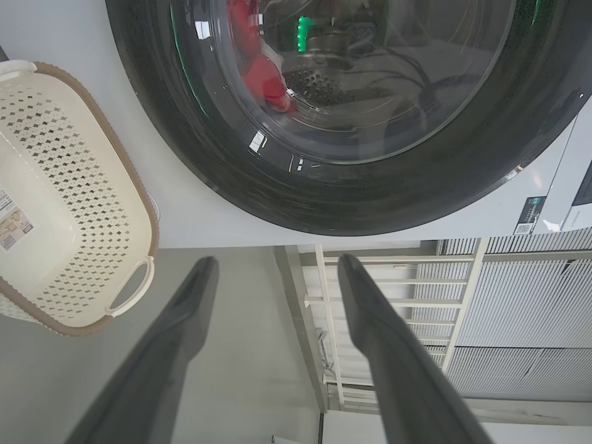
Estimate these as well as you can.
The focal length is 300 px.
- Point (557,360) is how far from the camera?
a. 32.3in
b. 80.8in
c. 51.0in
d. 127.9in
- b
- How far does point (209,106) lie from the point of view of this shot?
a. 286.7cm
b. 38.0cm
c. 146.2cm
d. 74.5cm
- b
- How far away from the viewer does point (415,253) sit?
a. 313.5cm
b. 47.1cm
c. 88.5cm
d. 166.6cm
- d
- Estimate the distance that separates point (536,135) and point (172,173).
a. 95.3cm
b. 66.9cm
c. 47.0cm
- c
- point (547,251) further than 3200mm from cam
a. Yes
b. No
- b
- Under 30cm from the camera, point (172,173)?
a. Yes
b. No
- b
